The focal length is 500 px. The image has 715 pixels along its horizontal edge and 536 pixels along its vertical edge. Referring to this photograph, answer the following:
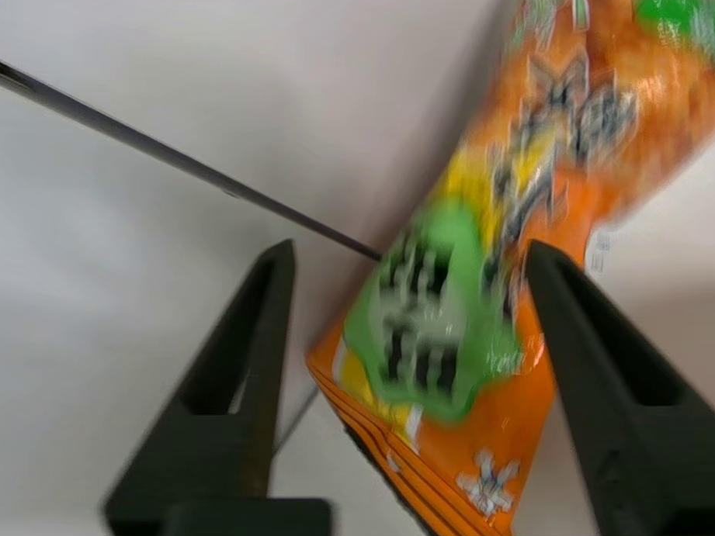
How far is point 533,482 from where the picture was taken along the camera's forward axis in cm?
19.6

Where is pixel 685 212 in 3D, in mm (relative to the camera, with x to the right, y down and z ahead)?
(130, -22, 192)

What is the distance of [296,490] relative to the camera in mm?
249

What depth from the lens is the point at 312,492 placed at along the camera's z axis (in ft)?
0.800

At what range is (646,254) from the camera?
0.196 metres

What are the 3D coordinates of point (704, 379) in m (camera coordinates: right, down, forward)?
(0.127, 0.041, 0.175)

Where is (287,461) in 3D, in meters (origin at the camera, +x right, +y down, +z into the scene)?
(-0.035, 0.099, 0.255)

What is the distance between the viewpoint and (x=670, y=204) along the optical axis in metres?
0.195

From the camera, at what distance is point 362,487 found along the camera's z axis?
0.759 ft

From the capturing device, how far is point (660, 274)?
19.1 cm

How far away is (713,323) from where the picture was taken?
17.9 cm

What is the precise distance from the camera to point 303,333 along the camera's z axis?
9.45 inches
